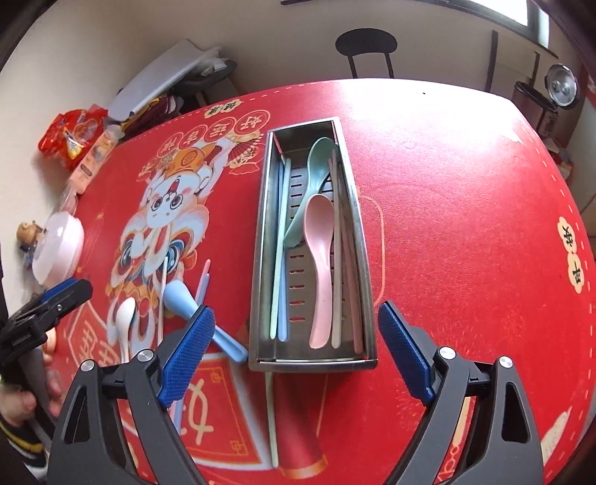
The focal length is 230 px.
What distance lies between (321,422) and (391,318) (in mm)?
139

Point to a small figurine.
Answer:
(27, 232)

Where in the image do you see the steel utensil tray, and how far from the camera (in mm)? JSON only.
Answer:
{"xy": [260, 231], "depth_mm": 214}

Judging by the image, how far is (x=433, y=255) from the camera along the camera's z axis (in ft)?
0.660

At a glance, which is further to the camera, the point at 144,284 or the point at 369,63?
the point at 369,63

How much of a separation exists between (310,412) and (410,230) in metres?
0.203

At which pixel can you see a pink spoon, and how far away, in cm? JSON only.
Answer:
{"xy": [320, 261], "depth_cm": 21.1}

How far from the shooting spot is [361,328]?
7.29 inches

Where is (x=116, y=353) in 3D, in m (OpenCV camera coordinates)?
(-0.267, 0.158, 0.241)

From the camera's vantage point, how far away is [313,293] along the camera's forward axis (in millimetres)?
217

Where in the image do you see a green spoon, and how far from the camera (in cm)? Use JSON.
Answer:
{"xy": [317, 164], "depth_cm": 26.8}

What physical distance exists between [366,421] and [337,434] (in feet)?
0.093

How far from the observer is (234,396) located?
18.9 centimetres

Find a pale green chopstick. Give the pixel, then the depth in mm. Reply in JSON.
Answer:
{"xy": [273, 421], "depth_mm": 168}

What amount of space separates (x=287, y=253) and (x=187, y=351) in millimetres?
168

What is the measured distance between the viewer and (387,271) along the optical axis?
0.208 metres

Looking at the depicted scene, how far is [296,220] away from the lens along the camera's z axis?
0.236 m

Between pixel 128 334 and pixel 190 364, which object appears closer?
pixel 190 364

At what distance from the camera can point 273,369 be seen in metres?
0.157

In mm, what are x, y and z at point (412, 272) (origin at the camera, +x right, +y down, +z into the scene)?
(114, 24, 200)

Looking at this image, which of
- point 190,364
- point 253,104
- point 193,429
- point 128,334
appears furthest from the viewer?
point 253,104

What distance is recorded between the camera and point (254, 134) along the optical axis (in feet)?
1.183
